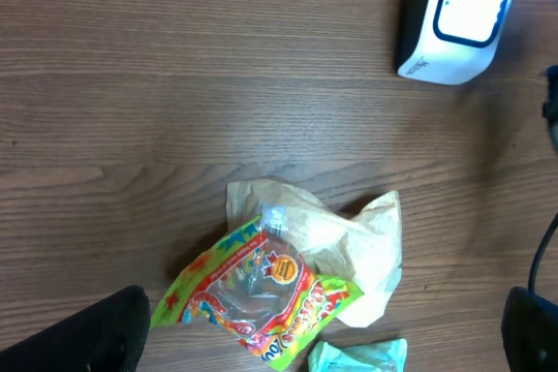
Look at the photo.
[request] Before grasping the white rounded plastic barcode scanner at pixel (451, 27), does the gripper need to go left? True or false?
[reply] false
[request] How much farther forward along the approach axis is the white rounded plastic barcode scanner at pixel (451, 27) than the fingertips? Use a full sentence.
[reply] The fingertips would draw level with the white rounded plastic barcode scanner at pixel (451, 27) after a forward move of 29.3 cm.
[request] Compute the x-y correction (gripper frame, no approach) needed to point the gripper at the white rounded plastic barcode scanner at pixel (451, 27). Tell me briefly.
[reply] Go 12.8 cm right and 6.9 cm up.
